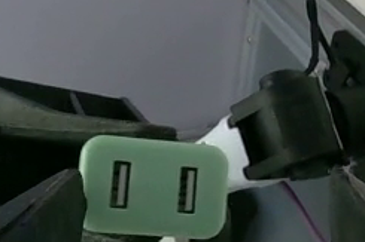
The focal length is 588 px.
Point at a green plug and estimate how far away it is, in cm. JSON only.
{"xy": [154, 187], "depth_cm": 15.6}
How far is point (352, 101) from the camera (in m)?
0.501
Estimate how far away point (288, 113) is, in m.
0.461
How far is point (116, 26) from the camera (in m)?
0.720
